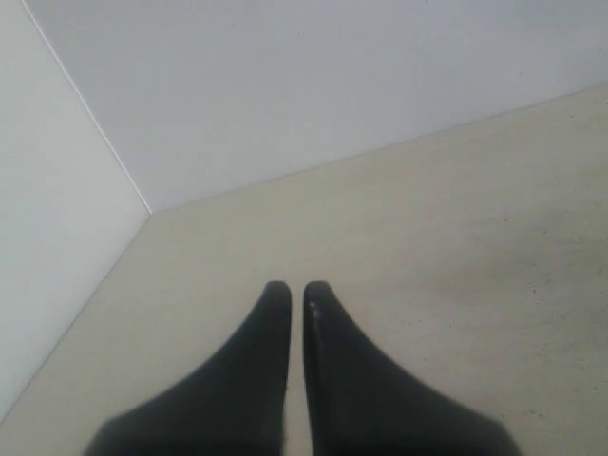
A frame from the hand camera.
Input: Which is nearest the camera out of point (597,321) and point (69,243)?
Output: point (597,321)
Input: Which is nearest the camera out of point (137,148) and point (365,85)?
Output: point (365,85)
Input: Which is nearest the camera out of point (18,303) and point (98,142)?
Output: point (18,303)
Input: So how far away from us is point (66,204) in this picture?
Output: 0.54 metres
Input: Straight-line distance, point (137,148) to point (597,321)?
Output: 0.54 metres
